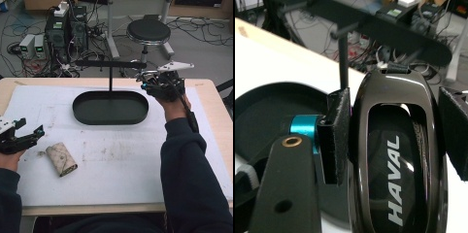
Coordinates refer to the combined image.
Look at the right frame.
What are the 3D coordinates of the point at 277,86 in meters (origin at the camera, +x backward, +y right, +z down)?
(-0.375, -0.124, -0.052)

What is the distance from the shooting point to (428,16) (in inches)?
56.21

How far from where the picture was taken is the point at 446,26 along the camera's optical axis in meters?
1.965

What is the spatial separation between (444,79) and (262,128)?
4.574ft

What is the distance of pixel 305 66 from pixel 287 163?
0.416 m

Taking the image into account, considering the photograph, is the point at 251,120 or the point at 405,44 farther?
the point at 251,120

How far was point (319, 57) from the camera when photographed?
0.484 meters

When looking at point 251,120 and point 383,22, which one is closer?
point 383,22

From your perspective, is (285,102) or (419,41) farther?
(285,102)

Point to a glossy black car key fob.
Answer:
(395,160)

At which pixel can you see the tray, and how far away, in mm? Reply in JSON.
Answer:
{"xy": [269, 120], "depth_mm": 351}

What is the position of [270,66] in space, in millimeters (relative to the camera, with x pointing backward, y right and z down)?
(-452, -163, -102)

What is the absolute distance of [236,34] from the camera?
1.752ft

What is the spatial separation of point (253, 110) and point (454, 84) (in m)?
1.421

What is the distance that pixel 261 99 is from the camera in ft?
1.229

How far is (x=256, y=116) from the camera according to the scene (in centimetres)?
35.6

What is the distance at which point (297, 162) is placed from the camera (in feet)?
0.211

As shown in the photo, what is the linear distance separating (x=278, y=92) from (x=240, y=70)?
4.67 inches

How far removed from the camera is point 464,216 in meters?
0.254
